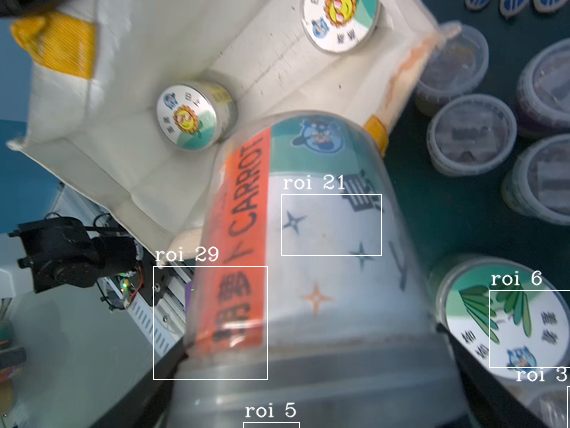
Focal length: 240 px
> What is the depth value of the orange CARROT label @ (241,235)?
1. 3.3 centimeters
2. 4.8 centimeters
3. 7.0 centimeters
3
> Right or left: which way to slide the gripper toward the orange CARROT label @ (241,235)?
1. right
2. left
2
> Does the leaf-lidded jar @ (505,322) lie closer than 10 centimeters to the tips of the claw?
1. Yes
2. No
2
